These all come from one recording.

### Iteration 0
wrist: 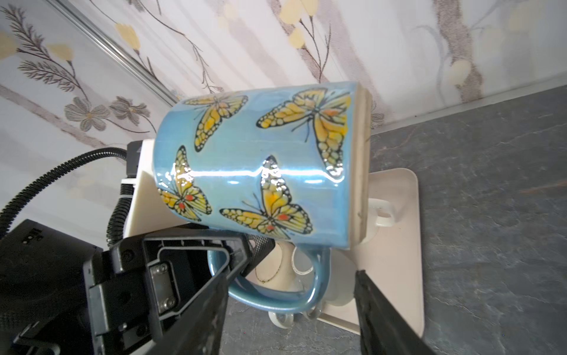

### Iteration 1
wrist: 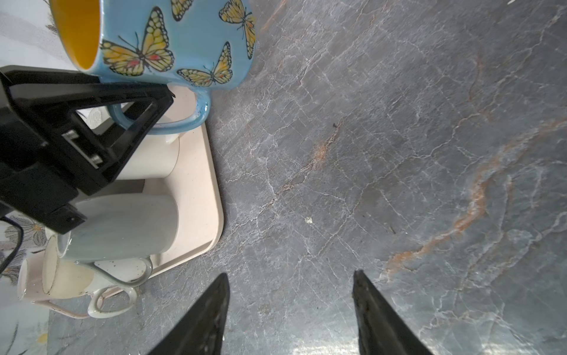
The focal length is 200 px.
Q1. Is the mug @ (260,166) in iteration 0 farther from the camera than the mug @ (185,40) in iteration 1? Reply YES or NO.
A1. NO

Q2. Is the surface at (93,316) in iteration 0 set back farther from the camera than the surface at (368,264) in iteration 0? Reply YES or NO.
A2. NO

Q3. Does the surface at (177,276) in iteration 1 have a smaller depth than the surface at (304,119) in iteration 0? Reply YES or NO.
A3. NO

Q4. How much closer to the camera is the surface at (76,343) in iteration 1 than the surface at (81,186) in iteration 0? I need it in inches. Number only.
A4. 6.5

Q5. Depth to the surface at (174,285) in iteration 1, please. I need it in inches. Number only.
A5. 10.9

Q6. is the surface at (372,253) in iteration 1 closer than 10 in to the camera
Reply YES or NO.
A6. YES

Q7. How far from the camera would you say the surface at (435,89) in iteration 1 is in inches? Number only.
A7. 5.7

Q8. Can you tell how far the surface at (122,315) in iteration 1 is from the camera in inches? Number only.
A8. 13.4

